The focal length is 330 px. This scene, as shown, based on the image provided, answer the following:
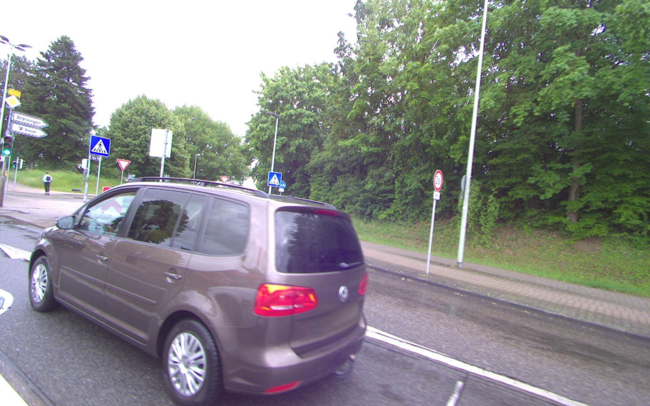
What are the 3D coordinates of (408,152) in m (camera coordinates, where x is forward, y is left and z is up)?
(21.94, -5.40, 3.80)

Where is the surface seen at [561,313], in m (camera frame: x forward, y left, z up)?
(7.10, -4.99, -2.08)

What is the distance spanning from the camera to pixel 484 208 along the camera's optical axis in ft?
51.1

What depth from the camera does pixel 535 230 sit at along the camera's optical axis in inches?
607

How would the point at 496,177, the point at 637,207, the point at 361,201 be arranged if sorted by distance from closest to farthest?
the point at 637,207 < the point at 496,177 < the point at 361,201

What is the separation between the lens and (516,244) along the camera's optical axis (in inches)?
593

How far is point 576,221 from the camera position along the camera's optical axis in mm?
14318

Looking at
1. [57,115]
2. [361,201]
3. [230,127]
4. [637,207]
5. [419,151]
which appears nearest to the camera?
[637,207]

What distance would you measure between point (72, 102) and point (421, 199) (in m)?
51.5

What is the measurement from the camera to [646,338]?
609 cm

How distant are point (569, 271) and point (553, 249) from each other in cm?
159

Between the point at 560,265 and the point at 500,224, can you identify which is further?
the point at 500,224

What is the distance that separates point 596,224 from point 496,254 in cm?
416

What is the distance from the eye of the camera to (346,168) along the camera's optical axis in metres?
27.7

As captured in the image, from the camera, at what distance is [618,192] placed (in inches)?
522

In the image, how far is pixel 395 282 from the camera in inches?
348

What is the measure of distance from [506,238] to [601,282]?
4814mm

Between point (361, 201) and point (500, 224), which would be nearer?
point (500, 224)

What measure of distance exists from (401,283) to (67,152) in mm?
54939

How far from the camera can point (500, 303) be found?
25.3ft

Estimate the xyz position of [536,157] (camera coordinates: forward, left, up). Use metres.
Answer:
(15.11, -9.49, 2.36)

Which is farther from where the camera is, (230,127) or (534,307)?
(230,127)

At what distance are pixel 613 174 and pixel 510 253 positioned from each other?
528 centimetres
